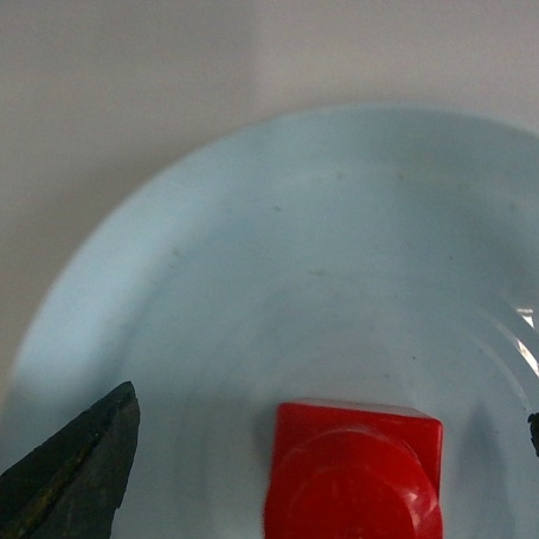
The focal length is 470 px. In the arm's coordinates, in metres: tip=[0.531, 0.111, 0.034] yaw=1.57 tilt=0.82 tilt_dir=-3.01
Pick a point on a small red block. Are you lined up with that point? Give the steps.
Small red block: at (353, 486)
Spot straight below the gripper: (339, 407)
Offset right in the picture ≈ 0.004 m
Offset up in the picture ≈ -0.015 m
Picture right, in the arm's axes = (cos(yaw), sin(yaw)) = (cos(1.57), sin(1.57)) = (0.001, 1.000)
Picture up, in the arm's axes = (-sin(yaw), cos(yaw)) = (-1.000, 0.001)
Move = offset right · picture right + offset up · picture up = 0.004 · (0.001, 1.000) + (-0.015) · (-1.000, 0.001) = (0.015, 0.004) m
New position = tip + move = (0.531, 0.111) + (0.015, 0.004) = (0.546, 0.115) m
Distance to move = √(0.015² + 0.004²) = 0.016 m
Lined up (within 0.02 m)? 0.016 < 0.02, so yes
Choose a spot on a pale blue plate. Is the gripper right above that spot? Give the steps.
Pale blue plate: at (320, 236)
Spot straight below the gripper: (339, 407)
Offset right in the picture ≈ -0.005 m
Offset up in the picture ≈ 0.047 m
Picture right, in the arm's axes = (cos(yaw), sin(yaw)) = (cos(1.57), sin(1.57)) = (0.001, 1.000)
Picture up, in the arm's axes = (-sin(yaw), cos(yaw)) = (-1.000, 0.001)
Move = offset right · picture right + offset up · picture up = -0.005 · (0.001, 1.000) + 0.047 · (-1.000, 0.001) = (-0.047, -0.005) m
New position = tip + move = (0.531, 0.111) + (-0.047, -0.005) = (0.484, 0.106) m
Distance to move = √((-0.047)² + (-0.005)²) = 0.047 m
Lined up (within 0.02 m)? 0.047 ≥ 0.02, so no
